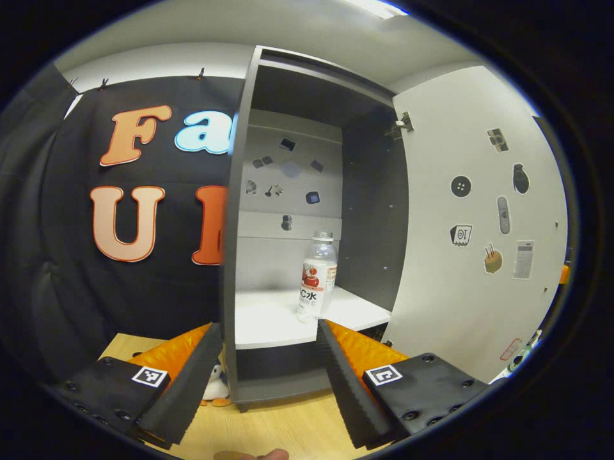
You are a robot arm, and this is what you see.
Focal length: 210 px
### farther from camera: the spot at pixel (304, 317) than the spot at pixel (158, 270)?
no

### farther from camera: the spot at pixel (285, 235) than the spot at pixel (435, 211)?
yes

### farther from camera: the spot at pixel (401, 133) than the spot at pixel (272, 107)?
no

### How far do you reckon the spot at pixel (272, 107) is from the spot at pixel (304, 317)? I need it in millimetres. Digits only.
664

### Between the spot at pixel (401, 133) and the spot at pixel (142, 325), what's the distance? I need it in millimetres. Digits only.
1142

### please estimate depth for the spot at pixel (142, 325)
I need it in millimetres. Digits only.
530

